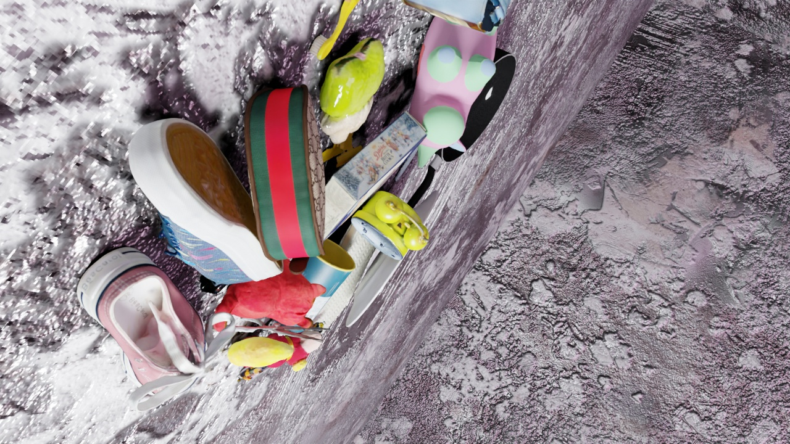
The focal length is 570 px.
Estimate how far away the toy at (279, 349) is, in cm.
78.3
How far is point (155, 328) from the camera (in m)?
0.480
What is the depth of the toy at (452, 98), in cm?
73.3
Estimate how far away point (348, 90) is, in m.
0.577
